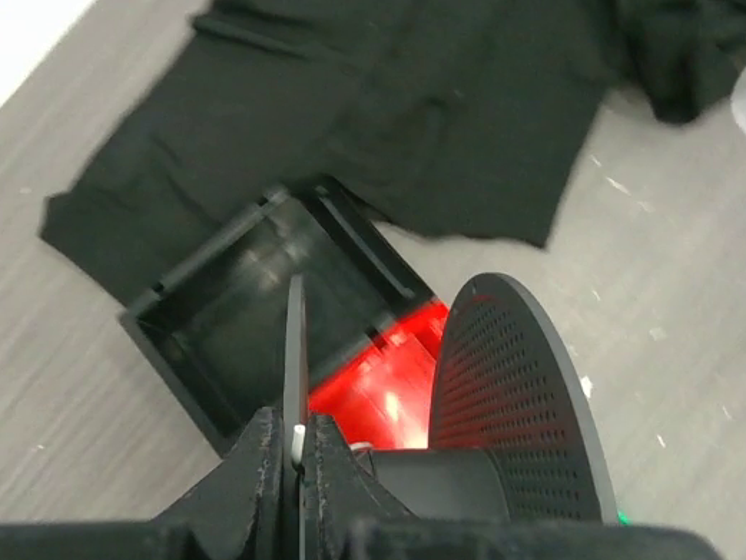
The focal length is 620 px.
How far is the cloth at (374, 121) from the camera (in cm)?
44.6
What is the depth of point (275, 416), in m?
0.133
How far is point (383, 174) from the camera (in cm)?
46.2
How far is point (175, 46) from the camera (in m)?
0.511
